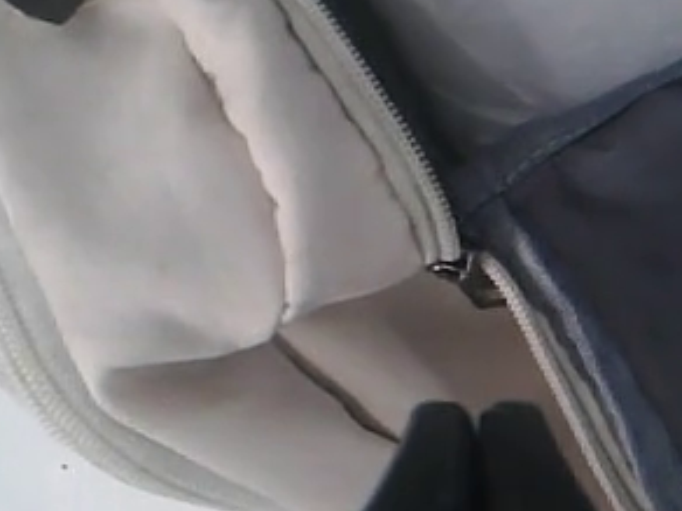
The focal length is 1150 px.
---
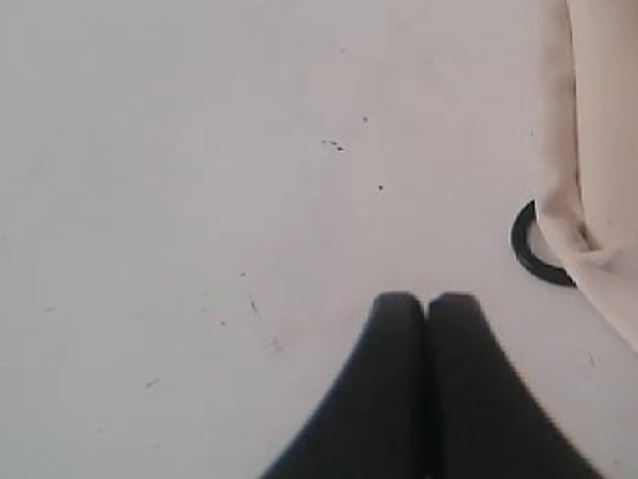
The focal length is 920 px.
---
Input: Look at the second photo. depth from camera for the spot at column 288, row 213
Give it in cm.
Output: Roughly 30.6 cm.
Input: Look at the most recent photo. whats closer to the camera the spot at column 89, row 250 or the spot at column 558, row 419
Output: The spot at column 558, row 419.
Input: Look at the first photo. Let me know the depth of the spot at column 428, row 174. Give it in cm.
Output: Roughly 22.8 cm.
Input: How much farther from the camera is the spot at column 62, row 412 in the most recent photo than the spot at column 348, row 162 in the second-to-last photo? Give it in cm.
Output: 5.4 cm.
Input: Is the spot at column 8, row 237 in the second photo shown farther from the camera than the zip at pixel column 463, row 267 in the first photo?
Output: Yes.
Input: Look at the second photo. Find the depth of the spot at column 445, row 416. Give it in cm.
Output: Roughly 8.9 cm.
